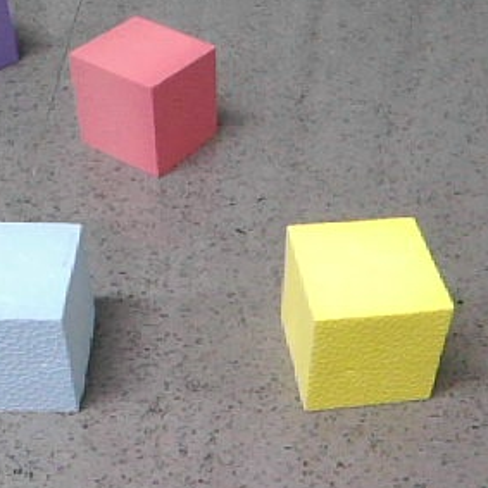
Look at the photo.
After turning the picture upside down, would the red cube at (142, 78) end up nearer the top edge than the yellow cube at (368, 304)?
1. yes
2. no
2. no
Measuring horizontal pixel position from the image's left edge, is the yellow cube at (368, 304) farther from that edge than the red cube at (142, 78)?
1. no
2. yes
2. yes
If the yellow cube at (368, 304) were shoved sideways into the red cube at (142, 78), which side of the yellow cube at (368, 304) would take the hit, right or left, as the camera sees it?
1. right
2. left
2. left
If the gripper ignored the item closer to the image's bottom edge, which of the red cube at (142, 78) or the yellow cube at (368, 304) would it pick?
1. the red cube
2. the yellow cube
1. the red cube
